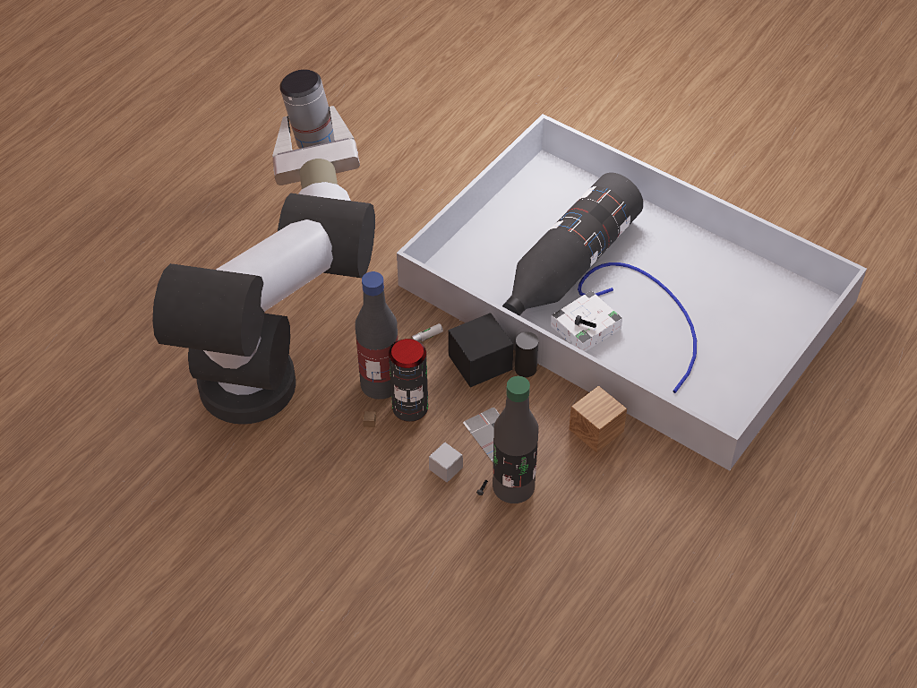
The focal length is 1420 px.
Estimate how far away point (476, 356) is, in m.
2.08
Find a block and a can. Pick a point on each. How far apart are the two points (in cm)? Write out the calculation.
Block: pixel (597, 418), depth ~ 200.8 cm
Can: pixel (307, 107), depth ~ 220.5 cm
Difference across the image ~ 64.1 cm
Depth difference = 220.5 - 200.8 = 19.7 cm
Distance = sqrt(difference across the image**2 + depth difference**2) = sqrt(64.1**2 + 19.7**2) = 67.1 cm
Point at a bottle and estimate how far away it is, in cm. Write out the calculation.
Position in the image: (515, 445)
Edge pixels: (493, 438), (538, 441)
Apparent size = sqrt((538 - 493)**2 + (441 - 438)**2) = 45 px
Actual size ~ 6.0 cm
Depth = focal length * actual size / apparent size = 1420 * 6.0 / 45 = 189.3 cm
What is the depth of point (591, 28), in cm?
266.1
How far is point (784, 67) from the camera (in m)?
2.58
